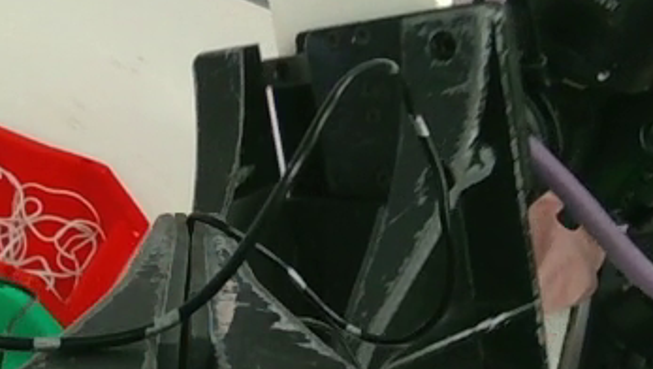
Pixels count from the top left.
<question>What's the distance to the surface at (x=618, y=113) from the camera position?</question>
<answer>It's roughly 317 millimeters from the lens.</answer>
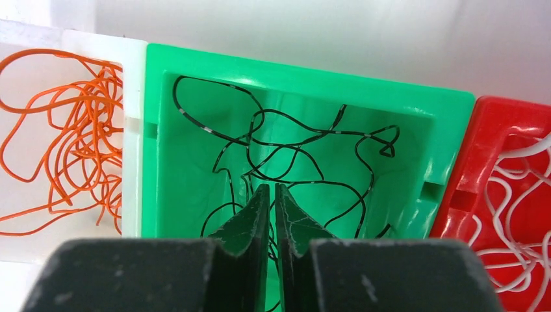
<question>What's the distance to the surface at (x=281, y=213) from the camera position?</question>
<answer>It's roughly 102 millimeters from the lens.</answer>
